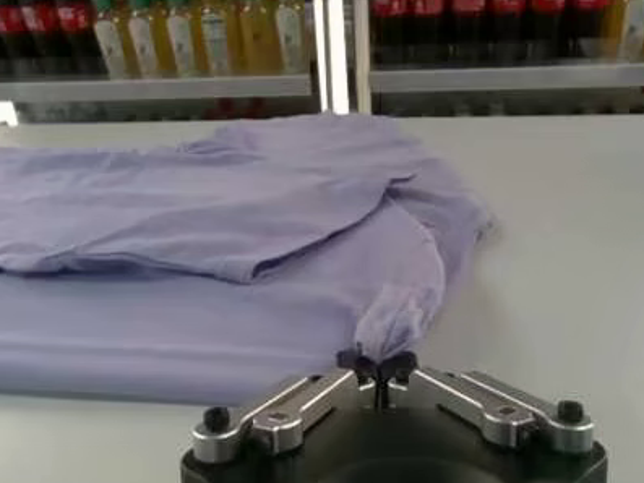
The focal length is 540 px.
| the spot at pixel (443, 33) camera range | 94.1 cm |
| the spot at pixel (560, 68) depth beyond the spot at pixel (626, 428) | 73.4 cm |
| depth offset the spot at pixel (515, 149) relative to the spot at pixel (553, 224) | 9.3 cm |
| distance from camera to the spot at pixel (432, 75) | 95.0 cm |
| measured depth of the spot at pixel (158, 28) | 99.8 cm |
